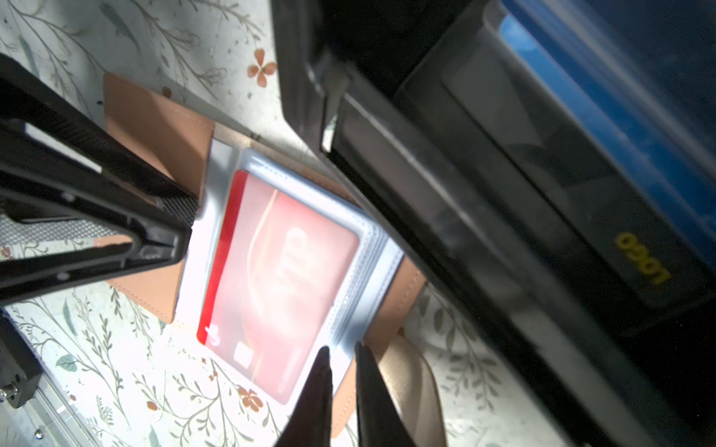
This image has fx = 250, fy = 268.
> Work out how far pixel (304, 202) is from the camera's viewpoint. Reply in plain English.
In this image, the depth of pixel (304, 202) is roughly 9.4 cm.
> Find the distance between pixel (177, 180) and the camera. Reply in plain English.
From the viewpoint of this photo, pixel (177, 180) is 11.6 cm away.
> Say the depth of pixel (557, 259). Reply in plain English.
The distance between the lens and pixel (557, 259) is 7.5 cm.
> Tell me how far into the scene pixel (113, 313) sits, measured from the camera. Reply in plain English.
Measured from the camera, pixel (113, 313) is 16.6 cm away.
> the depth at pixel (612, 263)? Reply in plain English.
Pixel (612, 263) has a depth from the camera of 6.9 cm.
> Camera-to-pixel (319, 205) range? Reply in plain English.
Pixel (319, 205) is at a depth of 9.3 cm.
